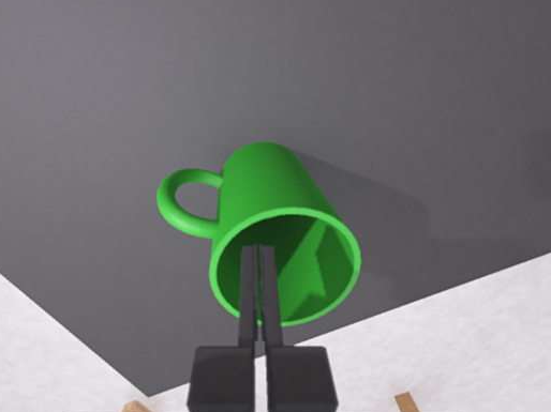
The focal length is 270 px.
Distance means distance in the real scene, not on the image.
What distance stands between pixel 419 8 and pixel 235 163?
6.46 inches

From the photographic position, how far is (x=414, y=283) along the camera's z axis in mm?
313

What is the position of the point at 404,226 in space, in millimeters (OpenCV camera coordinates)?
(123, 19, 274)

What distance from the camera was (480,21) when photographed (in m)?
0.198

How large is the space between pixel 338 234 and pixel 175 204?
0.089m

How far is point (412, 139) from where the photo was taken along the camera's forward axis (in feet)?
0.761

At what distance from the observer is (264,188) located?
13.3 cm

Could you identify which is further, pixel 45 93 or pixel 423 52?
pixel 423 52

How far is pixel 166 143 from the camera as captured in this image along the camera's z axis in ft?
0.661

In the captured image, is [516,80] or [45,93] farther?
[516,80]

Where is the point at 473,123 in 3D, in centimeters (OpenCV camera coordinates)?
(16.0, -6.8, 23.4)

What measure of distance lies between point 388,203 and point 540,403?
8.394ft

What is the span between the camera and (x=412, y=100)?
8.51 inches

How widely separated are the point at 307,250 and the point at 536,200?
249 mm

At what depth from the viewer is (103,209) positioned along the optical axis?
0.218 metres

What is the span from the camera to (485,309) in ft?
4.523
